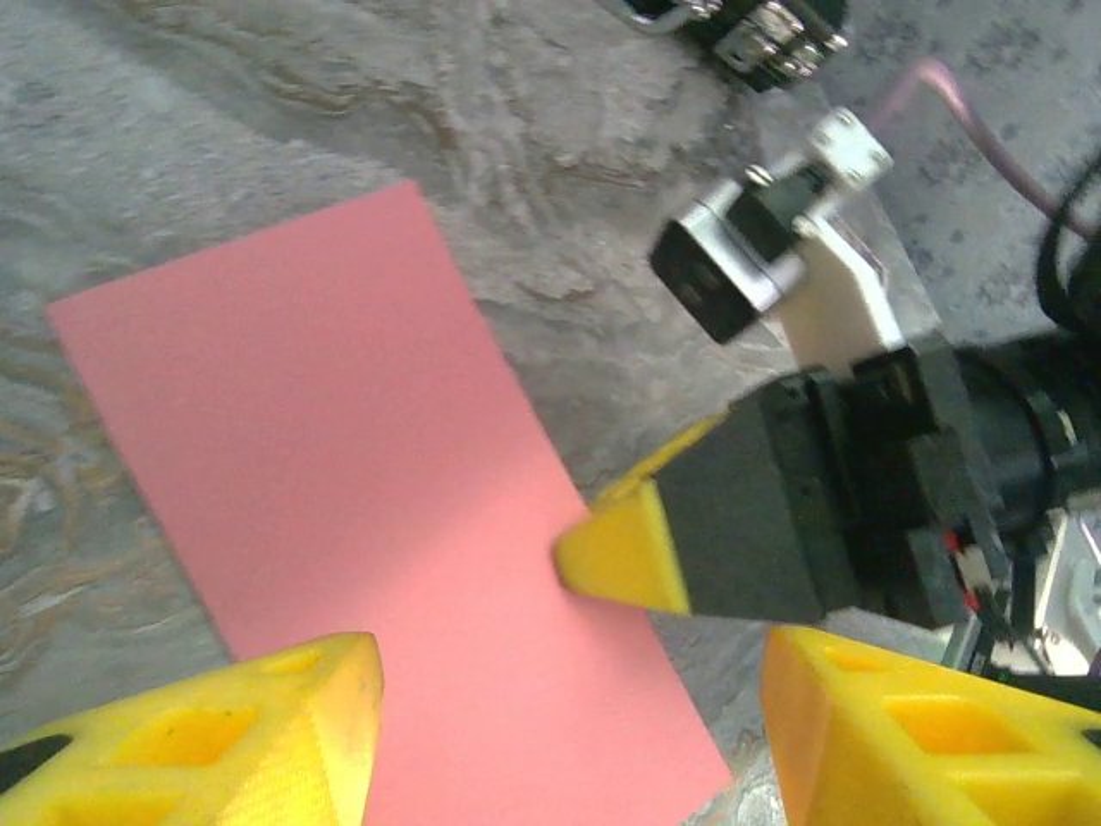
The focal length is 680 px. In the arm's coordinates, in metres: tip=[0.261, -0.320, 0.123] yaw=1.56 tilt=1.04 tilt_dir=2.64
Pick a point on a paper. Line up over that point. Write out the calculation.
Paper: pixel (322, 425)
Where the gripper would land: (308, 689)
Gap right in the image ≈ -0.007 m (measured in the arm's xy plane; from this camera angle, the point appears right of the landing spot)
Gap up in the image ≈ 0.070 m
Image right, in the arm's axes = (cos(yaw), sin(yaw)) = (cos(1.56), sin(1.56)) = (0.011, 1.000)
Image up, in the arm's axes = (-sin(yaw), cos(yaw)) = (-1.000, 0.011)
Move = gap right · image right + gap up · image up = -0.007 · (0.011, 1.000) + 0.070 · (-1.000, 0.011) = (-0.070, -0.006) m
Goal = tip + move = (0.261, -0.320) + (-0.070, -0.006) = (0.191, -0.326) m
Distance to move = √((-0.070)² + (-0.006)²) = 0.070 m
Lined up before moving (within 0.02 m)? 0.070 ≥ 0.02, so no
